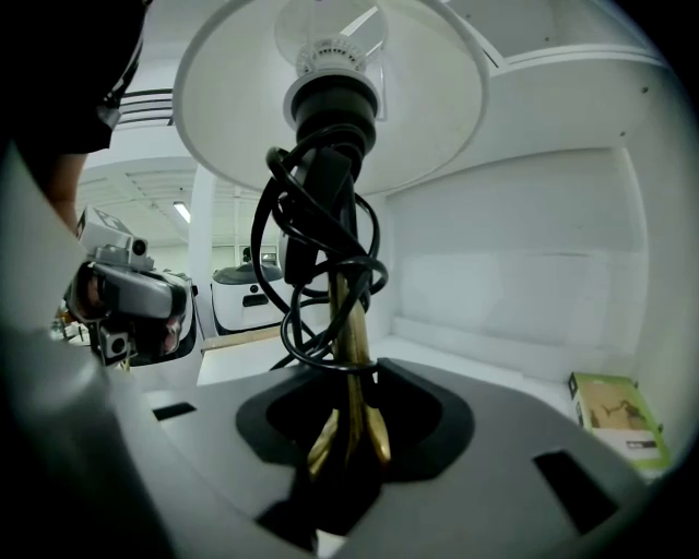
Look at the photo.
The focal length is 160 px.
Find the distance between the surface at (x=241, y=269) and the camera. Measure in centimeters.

From the lens, the surface at (x=241, y=269) is about 93.8 cm away.

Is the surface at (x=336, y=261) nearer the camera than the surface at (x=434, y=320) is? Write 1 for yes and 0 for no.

1

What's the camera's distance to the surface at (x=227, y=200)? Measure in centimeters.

The picture puts the surface at (x=227, y=200) at a depth of 257.5 cm.

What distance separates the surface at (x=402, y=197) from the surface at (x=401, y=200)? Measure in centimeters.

The vector from the surface at (x=402, y=197) to the surface at (x=401, y=200) has a length of 1.1 cm.

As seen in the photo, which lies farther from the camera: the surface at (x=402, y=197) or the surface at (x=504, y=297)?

Ranking the surface at (x=402, y=197) and the surface at (x=504, y=297) by depth, the farther comes out as the surface at (x=402, y=197).

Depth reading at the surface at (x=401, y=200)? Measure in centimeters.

The estimated depth of the surface at (x=401, y=200) from the camera is 49.6 cm.

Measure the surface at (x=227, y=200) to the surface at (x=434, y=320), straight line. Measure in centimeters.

The surface at (x=434, y=320) lies at a distance from the surface at (x=227, y=200) of about 377.2 cm.

